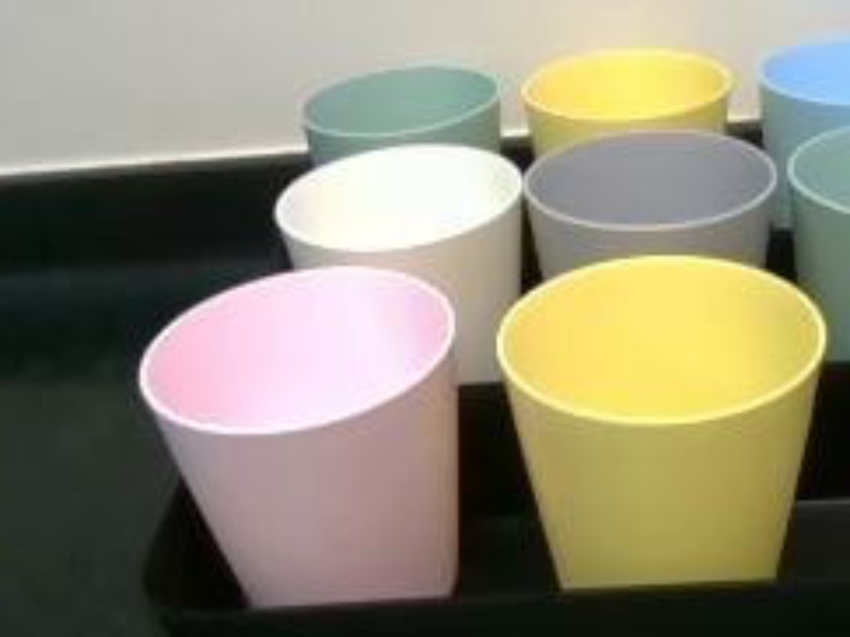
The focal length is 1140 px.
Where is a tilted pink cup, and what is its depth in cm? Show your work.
Position in the image: (306, 432)
Edges: (168, 443), (454, 430)
Size in the image = √((454 − 168)² + (443 − 430)²) = 286 px
Real size ≈ 6.8 cm
Distance = focal length × real size / size in the image = 1140 × 6.8 / 286 = 27.1 cm
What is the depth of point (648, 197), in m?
0.386
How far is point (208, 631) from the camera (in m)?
0.269
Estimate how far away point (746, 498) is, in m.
0.266
